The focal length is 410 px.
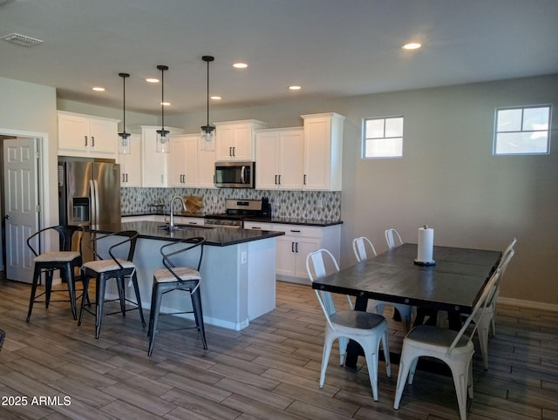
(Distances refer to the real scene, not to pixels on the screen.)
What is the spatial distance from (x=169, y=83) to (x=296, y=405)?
405 cm

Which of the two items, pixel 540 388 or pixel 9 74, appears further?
pixel 9 74

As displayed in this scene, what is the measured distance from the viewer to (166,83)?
5082mm

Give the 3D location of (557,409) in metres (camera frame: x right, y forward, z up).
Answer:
(1.78, 2.59, -1.28)

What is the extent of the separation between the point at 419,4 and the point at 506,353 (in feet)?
9.46

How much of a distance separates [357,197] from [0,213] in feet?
17.8

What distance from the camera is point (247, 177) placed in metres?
6.41

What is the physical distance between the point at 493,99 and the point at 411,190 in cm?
145

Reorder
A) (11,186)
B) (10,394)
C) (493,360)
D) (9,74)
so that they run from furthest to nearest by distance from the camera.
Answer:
(11,186) → (9,74) → (493,360) → (10,394)

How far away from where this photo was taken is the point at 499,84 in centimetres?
486

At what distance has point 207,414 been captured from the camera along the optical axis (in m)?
2.49

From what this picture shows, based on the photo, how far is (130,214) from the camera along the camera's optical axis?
679cm

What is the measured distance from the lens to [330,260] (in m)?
5.73

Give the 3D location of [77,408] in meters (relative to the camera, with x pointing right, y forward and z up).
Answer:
(-1.27, 2.55, -1.25)

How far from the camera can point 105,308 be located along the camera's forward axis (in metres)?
4.62

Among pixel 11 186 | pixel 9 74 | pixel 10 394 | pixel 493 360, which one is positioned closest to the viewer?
pixel 10 394

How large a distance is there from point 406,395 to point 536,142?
3586 millimetres

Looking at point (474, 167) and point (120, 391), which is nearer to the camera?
point (120, 391)

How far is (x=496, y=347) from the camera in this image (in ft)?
11.8

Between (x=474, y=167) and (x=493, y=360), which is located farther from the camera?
(x=474, y=167)

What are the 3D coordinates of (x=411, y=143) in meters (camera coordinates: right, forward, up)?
(1.78, 5.44, 0.89)

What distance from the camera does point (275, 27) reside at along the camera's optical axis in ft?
10.7

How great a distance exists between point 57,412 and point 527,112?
5430 millimetres
